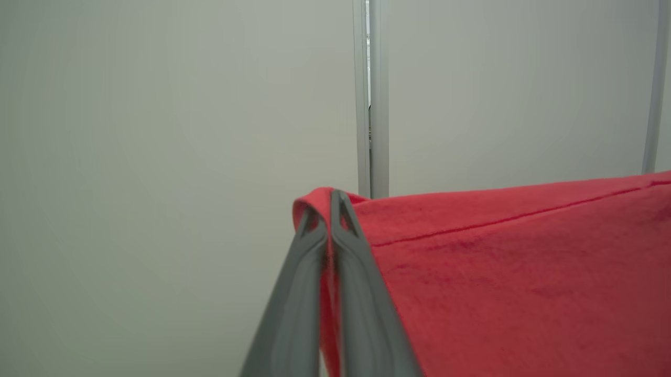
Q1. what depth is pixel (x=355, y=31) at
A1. 0.526 m

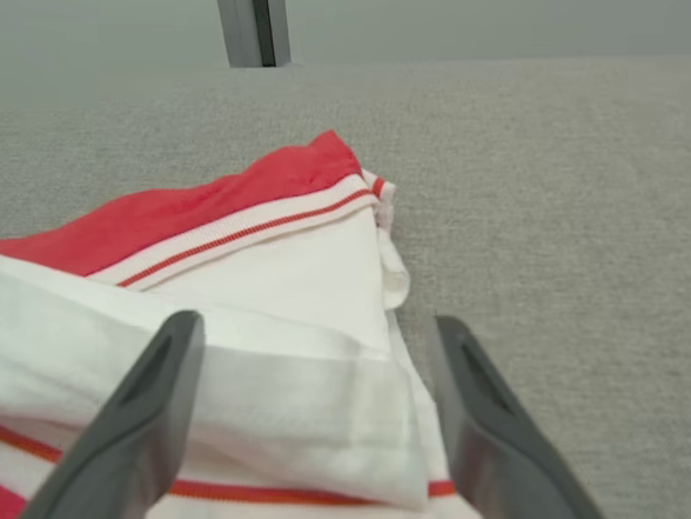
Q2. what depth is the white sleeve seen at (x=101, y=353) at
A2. 0.123 m

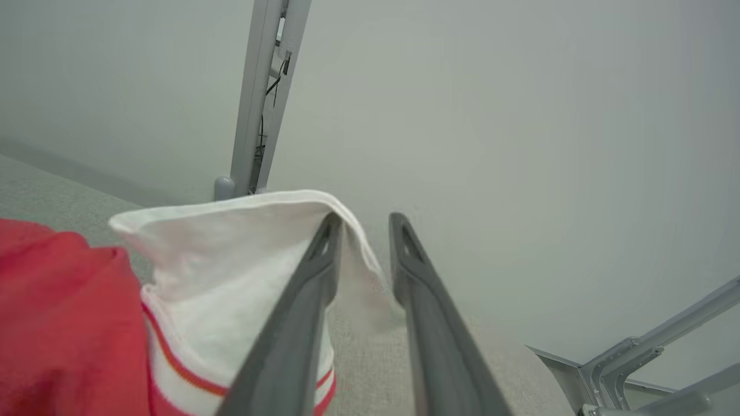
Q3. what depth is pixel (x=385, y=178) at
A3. 0.532 m

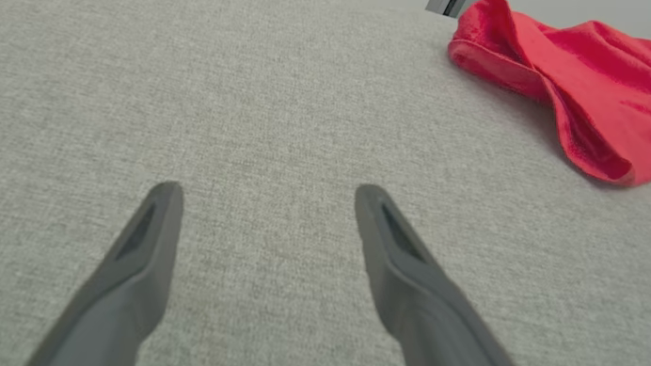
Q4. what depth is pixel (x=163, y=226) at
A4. 0.087 m

